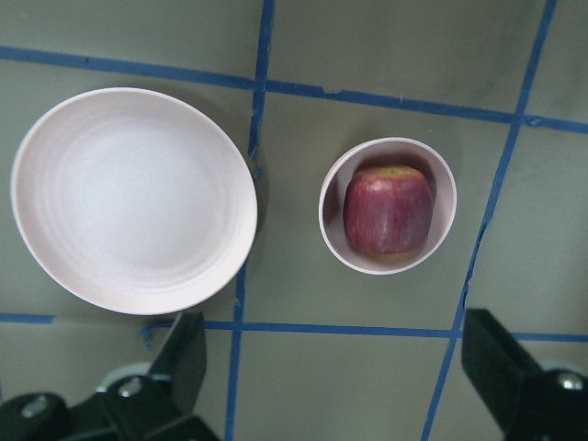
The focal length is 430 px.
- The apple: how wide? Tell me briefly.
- Approximately 74 millimeters.
